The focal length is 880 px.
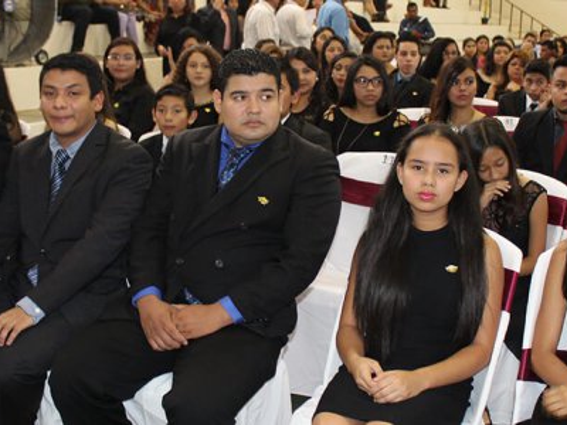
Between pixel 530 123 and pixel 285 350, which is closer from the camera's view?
pixel 285 350

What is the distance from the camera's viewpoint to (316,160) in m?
2.66

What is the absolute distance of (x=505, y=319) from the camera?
2.32 metres

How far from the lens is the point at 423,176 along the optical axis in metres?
2.38

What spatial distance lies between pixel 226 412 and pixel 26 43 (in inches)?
225

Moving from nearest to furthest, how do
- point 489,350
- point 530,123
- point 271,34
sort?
1. point 489,350
2. point 530,123
3. point 271,34

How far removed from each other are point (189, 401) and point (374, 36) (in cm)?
510

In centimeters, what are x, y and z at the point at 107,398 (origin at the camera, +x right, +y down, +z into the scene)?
(-49, 52, 242)

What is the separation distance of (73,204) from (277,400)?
89 centimetres

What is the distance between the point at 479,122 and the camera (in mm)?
3258

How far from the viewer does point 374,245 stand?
2415mm

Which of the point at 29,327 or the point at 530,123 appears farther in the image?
the point at 530,123

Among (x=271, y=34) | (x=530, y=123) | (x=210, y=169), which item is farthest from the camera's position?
(x=271, y=34)

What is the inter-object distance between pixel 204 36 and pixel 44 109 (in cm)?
627

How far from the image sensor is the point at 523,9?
2048cm

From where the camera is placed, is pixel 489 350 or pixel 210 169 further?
pixel 210 169

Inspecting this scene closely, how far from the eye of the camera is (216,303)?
8.31 feet

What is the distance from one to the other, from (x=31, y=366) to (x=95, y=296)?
1.09 feet

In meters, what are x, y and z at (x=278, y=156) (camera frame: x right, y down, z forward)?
(-0.02, -0.17, 2.64)

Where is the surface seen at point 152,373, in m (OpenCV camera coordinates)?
(-0.37, 0.46, 2.48)

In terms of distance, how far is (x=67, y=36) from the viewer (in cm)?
848

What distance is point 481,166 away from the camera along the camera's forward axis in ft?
10.6

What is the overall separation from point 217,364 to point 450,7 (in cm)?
1685
